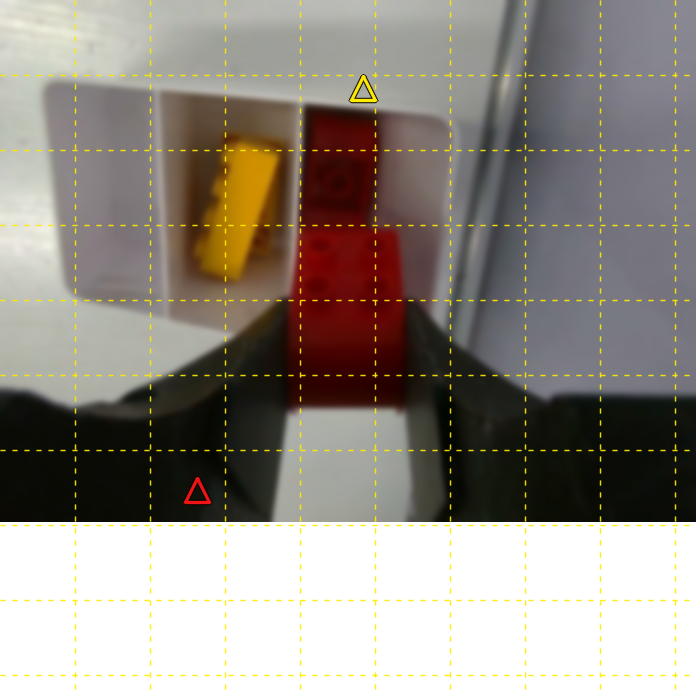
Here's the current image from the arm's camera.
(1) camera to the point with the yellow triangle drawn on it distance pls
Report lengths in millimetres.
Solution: 266 millimetres
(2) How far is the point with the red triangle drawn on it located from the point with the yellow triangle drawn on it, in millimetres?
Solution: 241 millimetres
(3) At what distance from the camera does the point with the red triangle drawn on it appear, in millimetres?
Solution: 65 millimetres
